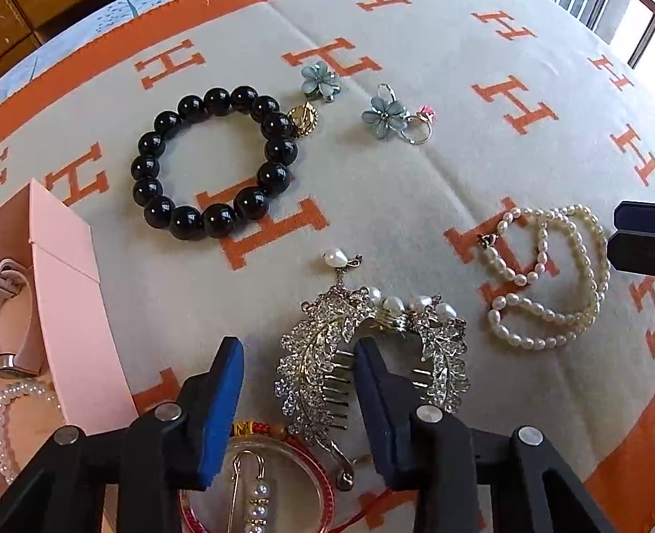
viewer distance to the pink watch at pixel <2, 318> (m): 0.13
larger camera distance the pearl safety pin at pixel <253, 516> or the gold pendant at pixel <304, 119>: gold pendant
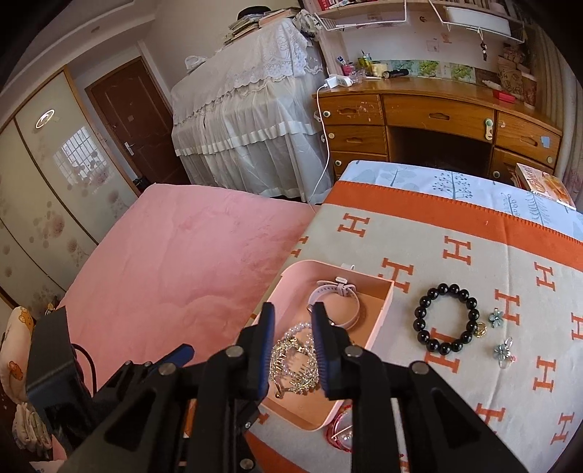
viewer distance to point <366, 314> (m): 0.25
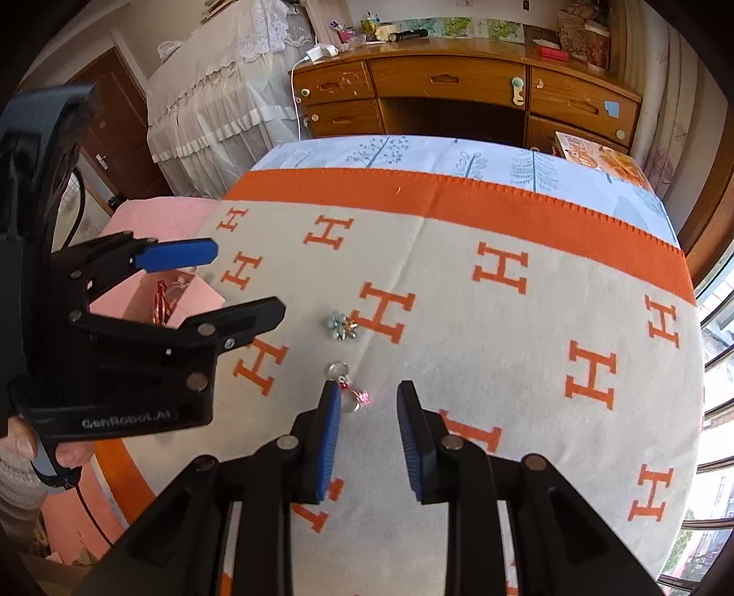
viewer distance to point <510, 139> (m): 0.75
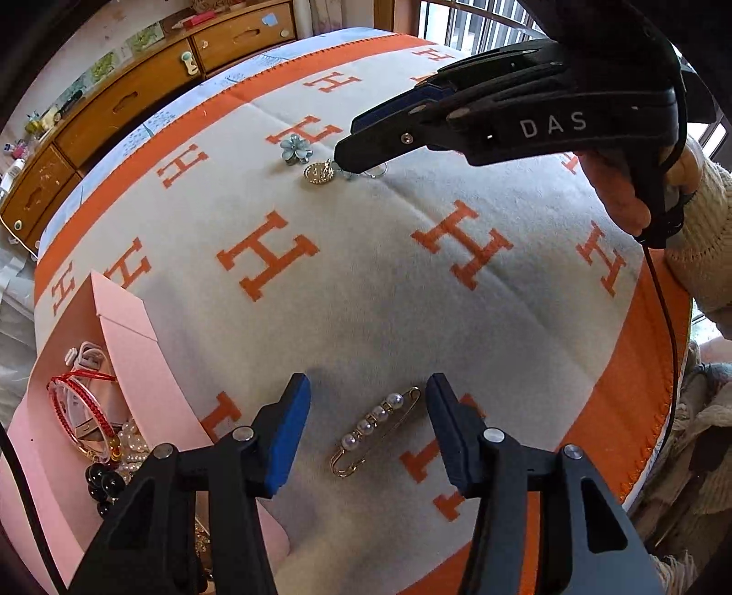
viewer distance to the blanket at pixel <366, 298> (m): 0.14
